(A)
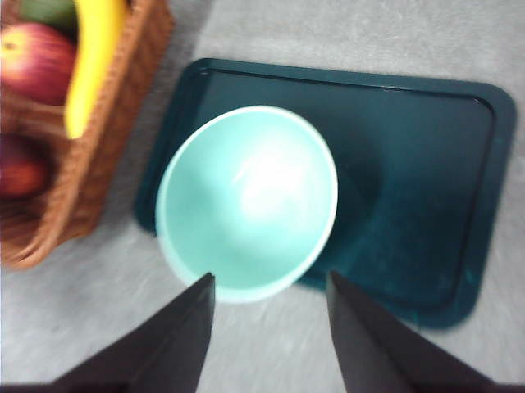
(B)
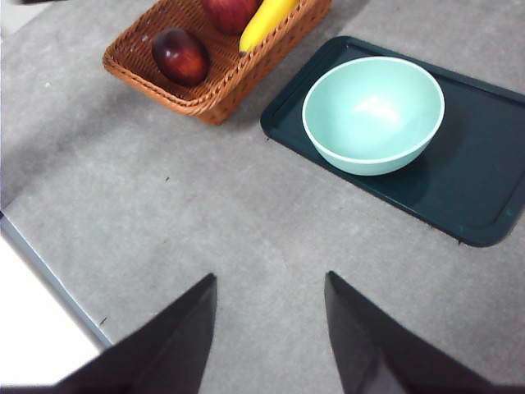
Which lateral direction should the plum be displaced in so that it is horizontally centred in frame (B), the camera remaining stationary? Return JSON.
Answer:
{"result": "right"}
